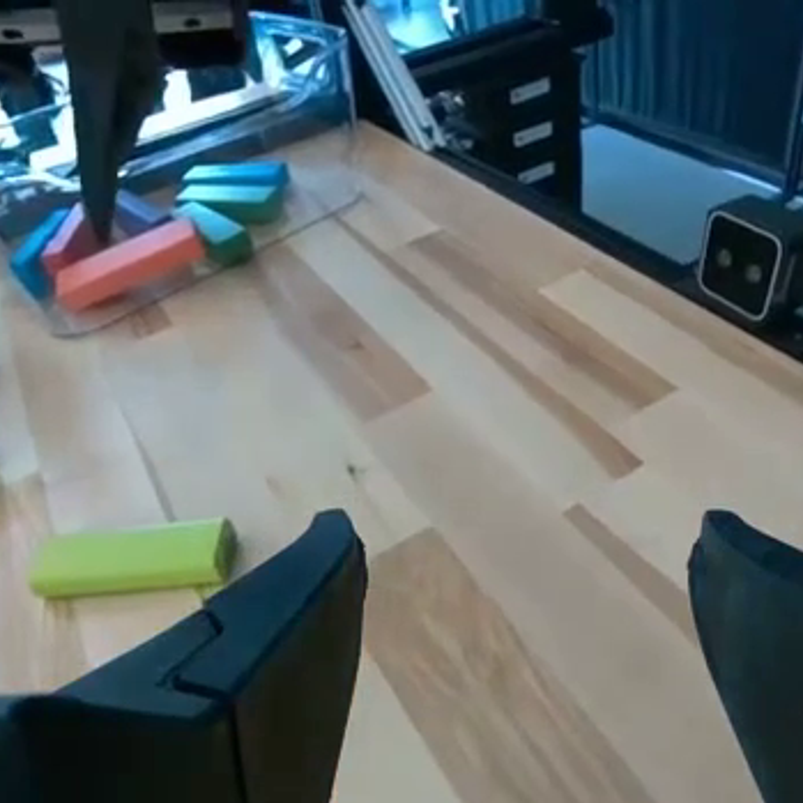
is the robot's hand on the left or right of the green block seen at x=226, y=238 in this shot? Answer: right
Will moving the gripper forward by 57 cm overshoot the green block seen at x=226, y=238 at the fingertips? True or false? Answer: true
